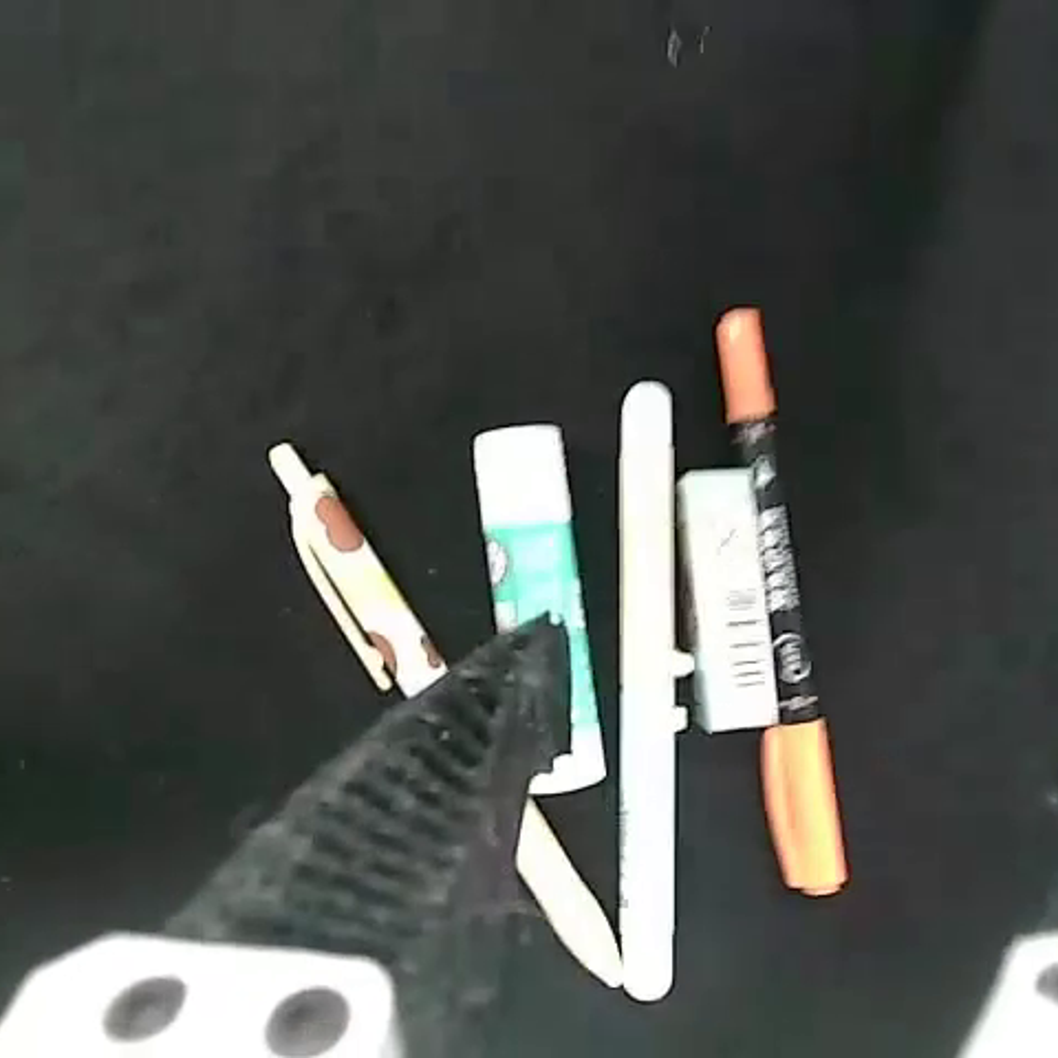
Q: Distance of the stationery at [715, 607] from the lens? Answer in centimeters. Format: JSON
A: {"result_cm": 23.5}
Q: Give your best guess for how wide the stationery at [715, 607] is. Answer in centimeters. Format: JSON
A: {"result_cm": 1.7}
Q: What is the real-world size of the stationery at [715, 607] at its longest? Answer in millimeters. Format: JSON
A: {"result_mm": 61}
